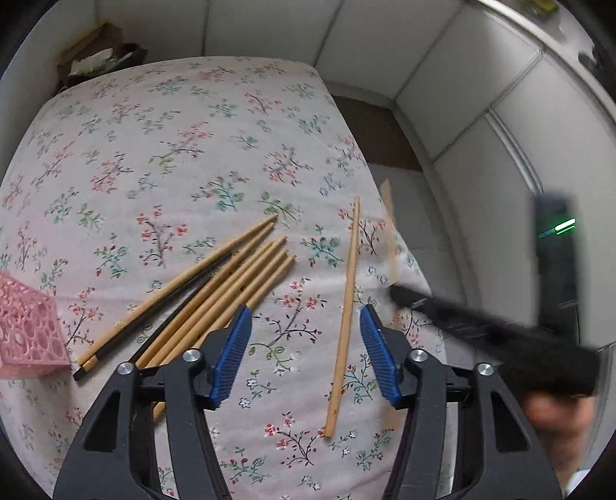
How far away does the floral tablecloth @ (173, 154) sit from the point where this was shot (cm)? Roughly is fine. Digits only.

21

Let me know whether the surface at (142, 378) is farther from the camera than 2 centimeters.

yes

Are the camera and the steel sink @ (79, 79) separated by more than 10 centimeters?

no steel sink in this image

